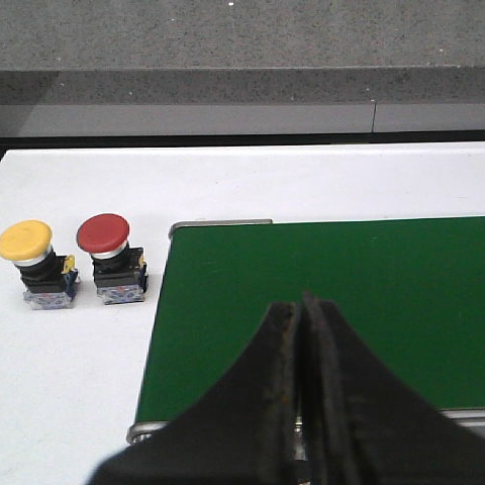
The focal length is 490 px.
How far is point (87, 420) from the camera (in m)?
0.350
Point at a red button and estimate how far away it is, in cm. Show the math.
Pixel: (106, 239)
Opposite edges: (76, 239), (129, 230)
Size in the image = √((129 − 76)² + (239 − 230)²) = 54 px
True size ≈ 3.9 cm
Depth = focal length × true size / size in the image = 490 × 3.9 / 54 = 35.4 cm
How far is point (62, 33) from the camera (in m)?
0.552
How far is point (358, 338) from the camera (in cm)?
9.7
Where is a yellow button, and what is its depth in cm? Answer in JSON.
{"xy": [27, 246], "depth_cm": 36.7}
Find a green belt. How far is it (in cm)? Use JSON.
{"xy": [398, 304], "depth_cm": 33.2}
